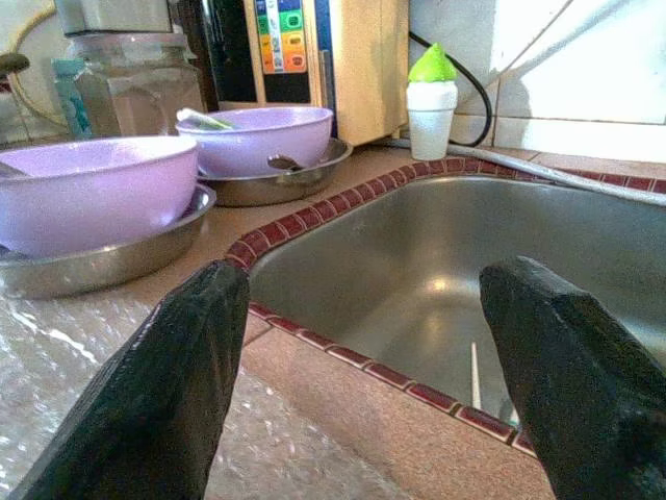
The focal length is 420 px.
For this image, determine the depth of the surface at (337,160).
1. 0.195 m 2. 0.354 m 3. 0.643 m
2
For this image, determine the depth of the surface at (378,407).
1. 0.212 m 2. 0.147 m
2
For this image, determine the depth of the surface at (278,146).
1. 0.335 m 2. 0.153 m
1
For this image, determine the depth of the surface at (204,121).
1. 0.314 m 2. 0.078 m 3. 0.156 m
1
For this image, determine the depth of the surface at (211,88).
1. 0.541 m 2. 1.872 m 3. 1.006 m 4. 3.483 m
1
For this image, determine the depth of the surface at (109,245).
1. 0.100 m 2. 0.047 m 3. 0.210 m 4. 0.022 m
3
